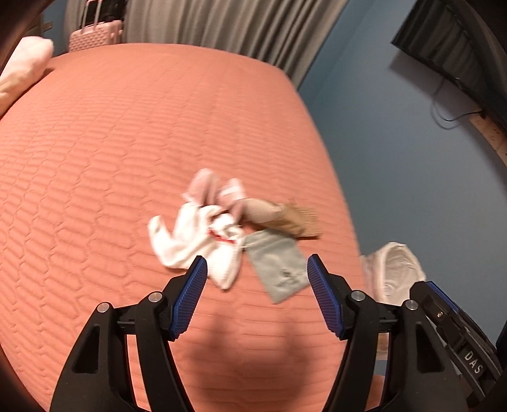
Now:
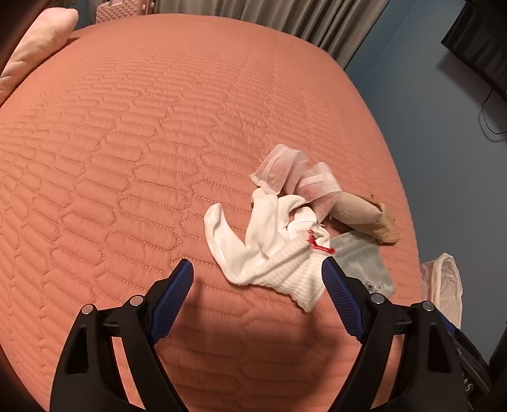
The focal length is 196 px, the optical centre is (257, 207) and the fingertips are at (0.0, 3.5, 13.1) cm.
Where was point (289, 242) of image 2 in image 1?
[203, 238]
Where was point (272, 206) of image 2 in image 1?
[192, 214]
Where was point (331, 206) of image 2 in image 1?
[239, 210]
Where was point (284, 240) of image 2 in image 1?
[202, 237]
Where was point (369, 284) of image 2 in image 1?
[287, 271]
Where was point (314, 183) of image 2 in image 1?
[226, 195]
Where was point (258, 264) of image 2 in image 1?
[184, 253]
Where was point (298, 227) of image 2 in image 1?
[214, 228]
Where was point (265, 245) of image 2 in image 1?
[188, 241]
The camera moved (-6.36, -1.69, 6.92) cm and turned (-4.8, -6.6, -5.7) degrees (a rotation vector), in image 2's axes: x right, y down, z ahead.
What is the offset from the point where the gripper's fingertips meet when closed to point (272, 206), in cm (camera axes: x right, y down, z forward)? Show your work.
In image 1: (192, 214)
Lens distortion: too large to triangulate
Depth by eye ≈ 15.5 cm
Right of the camera = (x − centre x) × depth / focal length = (272 − 257) × 15.5 / 196 = 1.2 cm
Down from the camera = (y − centre y) × depth / focal length = (206 − 207) × 15.5 / 196 = -0.1 cm
Offset = (right, down, depth) − fingertips = (1.2, -0.1, 15.5) − (0.0, 3.5, 13.1) = (1.2, -3.6, 2.4) cm
Would the fingertips close on that exact spot? no
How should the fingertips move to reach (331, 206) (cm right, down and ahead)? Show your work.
In image 1: (239, 210)
Lens distortion: small
Without the rotation = (239, 210) rotated by (4.8, 6.6, 5.7) degrees = (262, 193)
Shift in x = 262 − 331 = -69 px
Pixels from centre = 262 − 257 = 5 px
Depth = (focal length × move right − pixels from centre × move ahead) / shift = (196 × (-6.36) − 5 × 6.92) / (-69) = (-1246.56 − 34.6) / (-69) = -1281.16 / (-69) = 18.6 cm
Right of the camera ≈ 7.4 cm
Down from the camera ≈ -0.1 cm
Offset = (right, down, depth) − fingertips = (7.4, -0.1, 18.6) − (0.0, 3.5, 13.1) = (7.4, -3.6, 5.5) cm
Would the fingertips close on that exact spot? no
